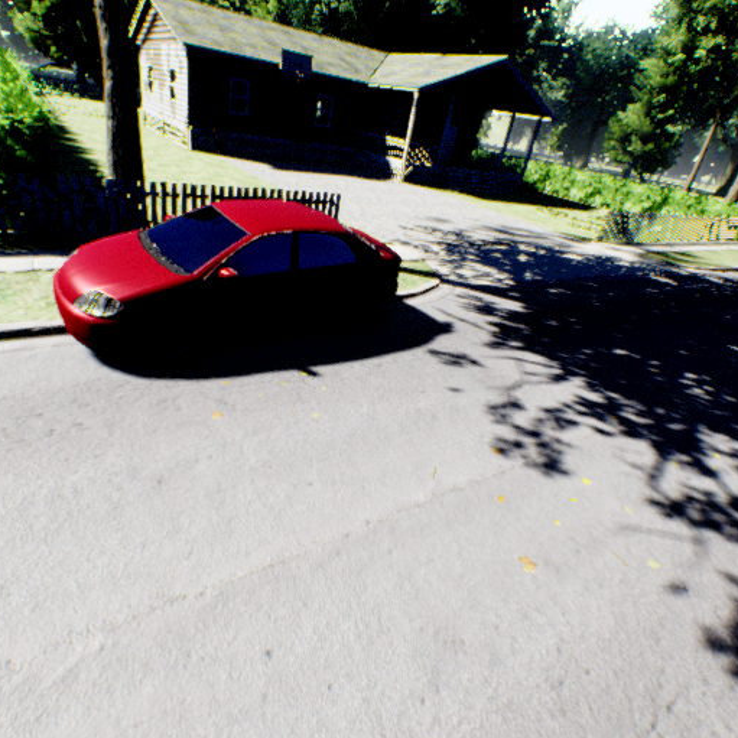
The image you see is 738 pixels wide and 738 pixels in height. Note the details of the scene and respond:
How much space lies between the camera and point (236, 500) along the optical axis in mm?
3986

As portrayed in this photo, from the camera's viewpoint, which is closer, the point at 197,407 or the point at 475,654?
the point at 475,654

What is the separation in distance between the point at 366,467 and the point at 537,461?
2.03 metres

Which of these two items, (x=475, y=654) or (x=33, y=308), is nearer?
(x=475, y=654)

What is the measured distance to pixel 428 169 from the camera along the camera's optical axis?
86.1 ft

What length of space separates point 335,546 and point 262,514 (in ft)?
2.25

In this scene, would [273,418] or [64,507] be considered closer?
[64,507]

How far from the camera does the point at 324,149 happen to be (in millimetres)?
27438

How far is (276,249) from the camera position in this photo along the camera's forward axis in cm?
611

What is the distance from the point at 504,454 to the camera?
530 centimetres

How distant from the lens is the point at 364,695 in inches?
112

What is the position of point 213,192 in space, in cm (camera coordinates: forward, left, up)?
(952, 326, 367)

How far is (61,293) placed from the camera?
5.38m

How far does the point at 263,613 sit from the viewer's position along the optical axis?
317 cm

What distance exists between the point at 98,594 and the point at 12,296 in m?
5.18

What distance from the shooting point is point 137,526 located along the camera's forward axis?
11.7ft

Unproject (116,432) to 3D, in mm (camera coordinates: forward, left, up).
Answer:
(4449, 2490, -626)

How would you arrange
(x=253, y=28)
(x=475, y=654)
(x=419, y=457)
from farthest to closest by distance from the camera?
1. (x=253, y=28)
2. (x=419, y=457)
3. (x=475, y=654)

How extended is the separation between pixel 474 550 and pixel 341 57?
101 feet

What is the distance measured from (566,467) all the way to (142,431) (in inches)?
180

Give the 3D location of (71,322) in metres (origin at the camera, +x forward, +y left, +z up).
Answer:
(5.20, 3.44, 0.53)

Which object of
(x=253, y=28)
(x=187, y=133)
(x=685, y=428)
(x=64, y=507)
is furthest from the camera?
(x=253, y=28)

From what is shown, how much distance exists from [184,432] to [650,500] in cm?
495
